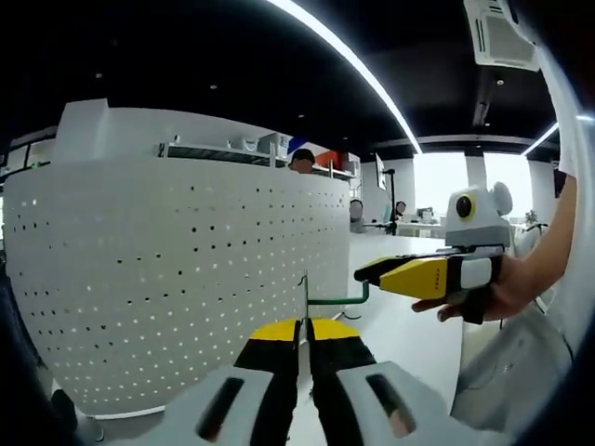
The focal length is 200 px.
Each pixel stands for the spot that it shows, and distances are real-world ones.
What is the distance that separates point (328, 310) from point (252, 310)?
0.810ft

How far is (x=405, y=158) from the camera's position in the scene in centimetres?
481.0

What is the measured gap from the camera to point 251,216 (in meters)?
0.288

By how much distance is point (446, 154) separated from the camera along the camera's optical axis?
4.132 meters

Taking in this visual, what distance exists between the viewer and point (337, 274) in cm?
49.2

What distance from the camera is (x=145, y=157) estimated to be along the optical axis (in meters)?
0.164

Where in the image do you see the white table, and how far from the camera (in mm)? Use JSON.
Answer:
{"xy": [409, 339], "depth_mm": 358}

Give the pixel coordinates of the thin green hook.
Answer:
(333, 302)

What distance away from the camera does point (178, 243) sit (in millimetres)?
206

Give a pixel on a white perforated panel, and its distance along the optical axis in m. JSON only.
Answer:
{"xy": [177, 279], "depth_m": 0.205}

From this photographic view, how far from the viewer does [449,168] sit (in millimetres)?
4127

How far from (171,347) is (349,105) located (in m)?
3.732

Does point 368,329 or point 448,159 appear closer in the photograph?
point 368,329

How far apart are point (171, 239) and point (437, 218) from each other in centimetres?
422.0

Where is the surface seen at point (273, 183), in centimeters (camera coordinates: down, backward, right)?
(-7.2, -31.6, -4.4)

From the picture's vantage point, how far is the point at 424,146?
14.164 feet

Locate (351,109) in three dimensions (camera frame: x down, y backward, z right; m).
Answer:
(-2.166, -3.052, 0.941)

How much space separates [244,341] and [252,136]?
3.252 metres

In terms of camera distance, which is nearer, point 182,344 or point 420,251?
point 182,344

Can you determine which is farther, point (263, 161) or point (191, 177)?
point (263, 161)
